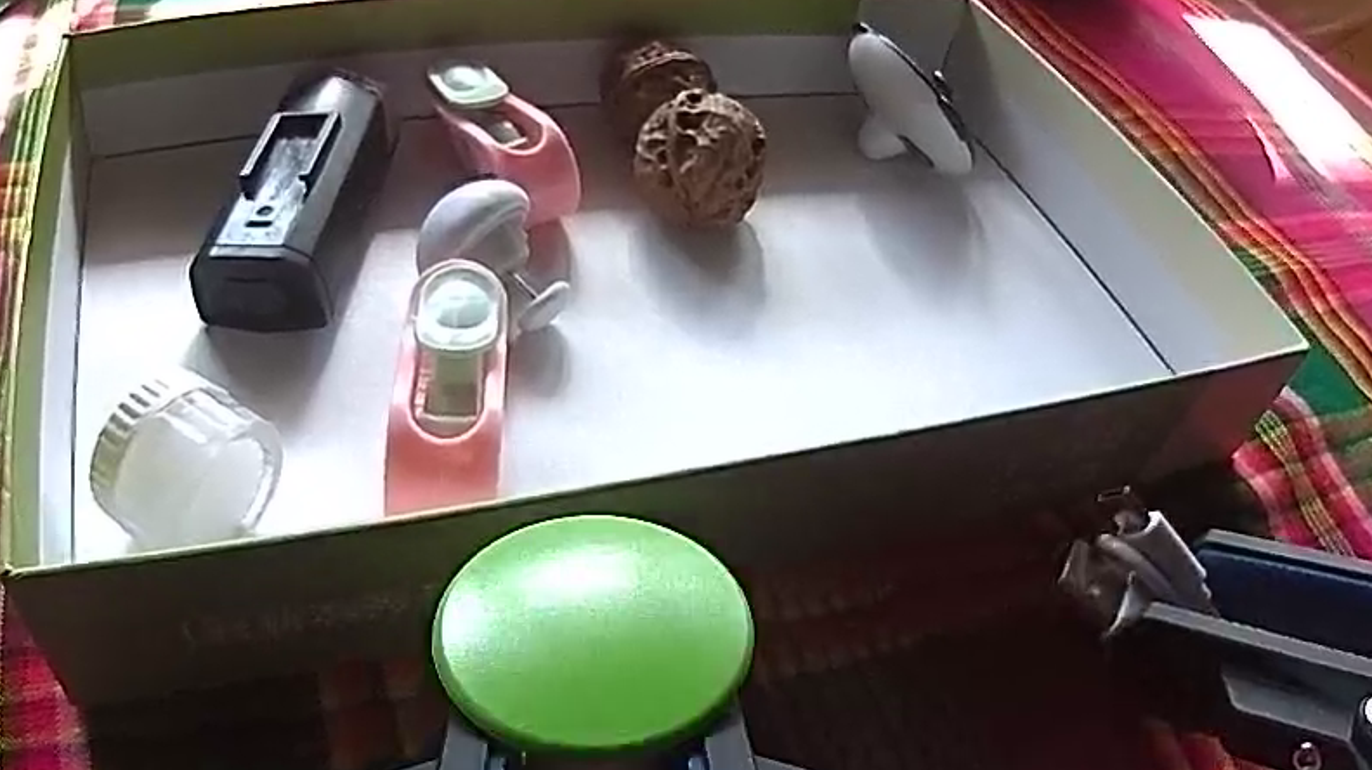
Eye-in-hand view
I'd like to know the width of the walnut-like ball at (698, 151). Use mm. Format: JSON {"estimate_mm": 28}
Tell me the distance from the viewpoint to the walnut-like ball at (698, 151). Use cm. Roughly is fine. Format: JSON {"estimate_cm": 22}
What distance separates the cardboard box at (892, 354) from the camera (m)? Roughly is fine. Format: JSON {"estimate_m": 0.22}
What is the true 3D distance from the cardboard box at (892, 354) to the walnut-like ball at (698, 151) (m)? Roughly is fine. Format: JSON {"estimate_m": 0.06}
